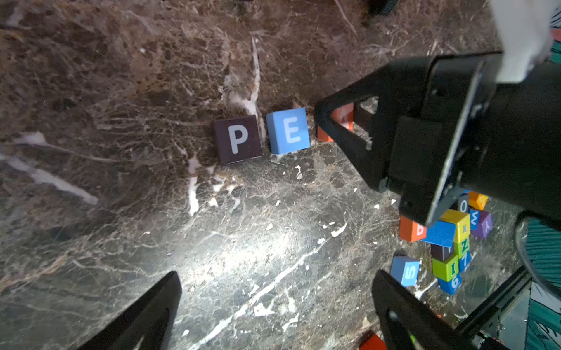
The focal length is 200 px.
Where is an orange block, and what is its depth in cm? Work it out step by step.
Location: (412, 231)
Edges: (399, 226), (424, 237)
Size in pixels = √((424 − 399)² + (237 − 226)²) = 27 px
Real size ≈ 3.3 cm
Distance from the camera = focal length × real size / size in pixels = 200 × 3.3 / 27 = 24.4 cm
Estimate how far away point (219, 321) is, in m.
0.156
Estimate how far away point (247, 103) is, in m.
0.149
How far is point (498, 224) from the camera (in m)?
0.386
